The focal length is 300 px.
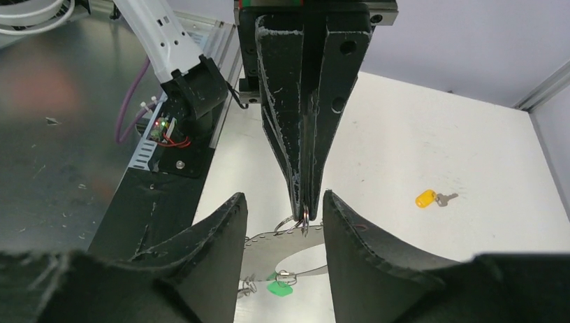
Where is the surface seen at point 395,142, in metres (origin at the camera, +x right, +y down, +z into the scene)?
(0.228, -0.039, 0.617)

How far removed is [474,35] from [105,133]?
2.508 ft

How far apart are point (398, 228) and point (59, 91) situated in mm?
650

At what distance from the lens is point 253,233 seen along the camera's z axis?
472 millimetres

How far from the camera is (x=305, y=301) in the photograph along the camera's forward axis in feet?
1.424

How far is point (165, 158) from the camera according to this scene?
1.664ft

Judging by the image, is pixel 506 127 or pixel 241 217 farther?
pixel 506 127

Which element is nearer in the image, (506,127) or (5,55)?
(5,55)

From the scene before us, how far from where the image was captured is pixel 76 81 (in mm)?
558

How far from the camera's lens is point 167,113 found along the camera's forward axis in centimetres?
55.7

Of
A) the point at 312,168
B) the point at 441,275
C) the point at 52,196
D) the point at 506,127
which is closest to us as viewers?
the point at 441,275

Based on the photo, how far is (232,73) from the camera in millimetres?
639

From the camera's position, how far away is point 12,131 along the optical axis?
0.489 meters

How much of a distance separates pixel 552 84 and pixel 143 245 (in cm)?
92.4

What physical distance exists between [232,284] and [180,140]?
0.457m

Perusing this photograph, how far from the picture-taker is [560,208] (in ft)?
1.995

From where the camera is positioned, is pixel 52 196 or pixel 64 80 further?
pixel 64 80

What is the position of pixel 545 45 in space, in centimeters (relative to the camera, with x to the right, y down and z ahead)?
(56.2, -25.1, 64.3)

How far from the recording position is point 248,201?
49.7 cm

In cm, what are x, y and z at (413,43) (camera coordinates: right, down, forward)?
(29.3, -26.9, 68.4)

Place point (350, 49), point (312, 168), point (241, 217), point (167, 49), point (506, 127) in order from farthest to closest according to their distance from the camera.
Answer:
point (506, 127) > point (167, 49) > point (312, 168) > point (350, 49) > point (241, 217)

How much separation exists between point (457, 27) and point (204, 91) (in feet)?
1.827

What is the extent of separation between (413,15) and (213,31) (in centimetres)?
44.0
